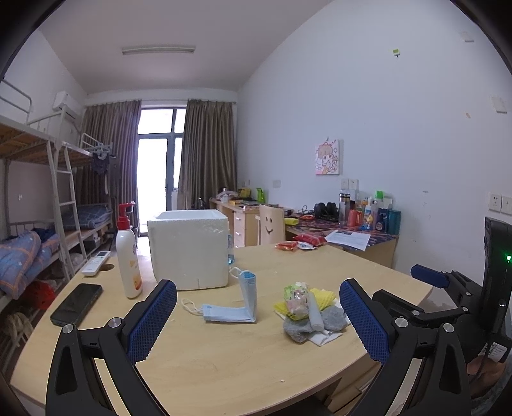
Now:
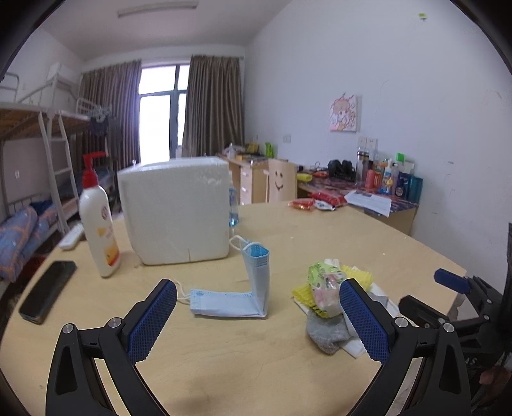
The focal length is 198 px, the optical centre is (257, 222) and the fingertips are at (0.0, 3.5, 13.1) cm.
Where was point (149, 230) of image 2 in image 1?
[169, 264]
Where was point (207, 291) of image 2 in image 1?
[214, 305]
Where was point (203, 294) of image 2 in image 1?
[211, 307]
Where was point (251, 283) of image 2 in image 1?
[244, 300]
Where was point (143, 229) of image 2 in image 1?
[164, 264]
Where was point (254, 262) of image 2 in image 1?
[246, 281]
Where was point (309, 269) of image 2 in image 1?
[285, 289]
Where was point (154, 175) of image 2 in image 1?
[174, 224]
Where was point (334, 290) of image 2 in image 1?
[299, 299]
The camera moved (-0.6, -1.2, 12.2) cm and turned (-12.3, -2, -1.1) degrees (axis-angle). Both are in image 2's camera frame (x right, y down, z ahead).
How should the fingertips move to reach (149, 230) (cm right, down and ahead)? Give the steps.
Match in image 1: (169, 264)
Lens distortion: large, but it has little effect on this depth
Without the rotation = (169, 264) rotated by (12.3, 2, 1.1) degrees = (179, 219)
Shift in x = 179 - 149 = 30 px
Pixels from centre = 179 - 257 = -78 px
Depth = (focal length · move right - pixels from centre · move ahead) / shift = (198 · (-0.6) - (-78) · 12.2) / 30 = (-118.8 - (-951.6)) / 30 = 832.8 / 30 = 27.8 cm
Right of the camera ≈ -17.1 cm
Down from the camera ≈ 1.2 cm
From the fingertips = (right, down, depth) - fingertips = (-17.1, 1.2, 27.8) - (0.0, 3.5, 13.1) = (-17.1, -2.3, 14.7) cm
Between the fingers? no
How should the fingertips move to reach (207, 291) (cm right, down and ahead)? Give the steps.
Match in image 1: (214, 305)
Lens distortion: too large to triangulate
Depth ≈ 23.7 cm
Right of the camera ≈ -6.5 cm
Down from the camera ≈ 8.8 cm
From the fingertips = (right, down, depth) - fingertips = (-6.5, 8.8, 23.7) - (0.0, 3.5, 13.1) = (-6.5, 5.3, 10.6) cm
Between the fingers? no
